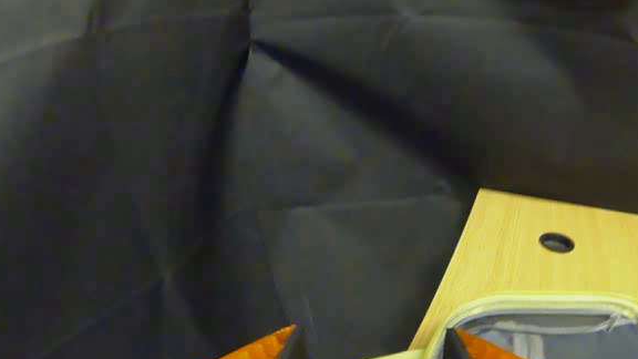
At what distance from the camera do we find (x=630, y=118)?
0.36 metres

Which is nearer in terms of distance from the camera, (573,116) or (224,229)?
(573,116)

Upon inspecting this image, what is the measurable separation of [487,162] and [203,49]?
0.51m

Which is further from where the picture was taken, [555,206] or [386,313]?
[386,313]

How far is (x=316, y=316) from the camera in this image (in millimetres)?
647

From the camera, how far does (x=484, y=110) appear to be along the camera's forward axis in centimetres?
49.6

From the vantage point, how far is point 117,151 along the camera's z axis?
41.9cm

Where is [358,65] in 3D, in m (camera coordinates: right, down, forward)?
(0.060, -0.213, 0.551)

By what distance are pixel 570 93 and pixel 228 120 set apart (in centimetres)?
53.6

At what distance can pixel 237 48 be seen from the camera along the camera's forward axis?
0.54 m

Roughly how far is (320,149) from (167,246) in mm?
311

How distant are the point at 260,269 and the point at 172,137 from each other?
32.8cm

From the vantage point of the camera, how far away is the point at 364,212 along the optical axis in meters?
0.61

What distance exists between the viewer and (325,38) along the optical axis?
54.0 centimetres

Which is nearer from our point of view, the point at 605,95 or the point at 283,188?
the point at 605,95

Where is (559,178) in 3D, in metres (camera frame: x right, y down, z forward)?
(0.400, -0.003, 0.488)

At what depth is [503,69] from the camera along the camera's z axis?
0.44m

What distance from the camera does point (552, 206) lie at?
1.470ft

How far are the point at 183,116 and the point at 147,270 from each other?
0.26m

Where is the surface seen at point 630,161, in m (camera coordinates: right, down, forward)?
(0.488, -0.038, 0.394)

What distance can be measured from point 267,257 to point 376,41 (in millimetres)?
478
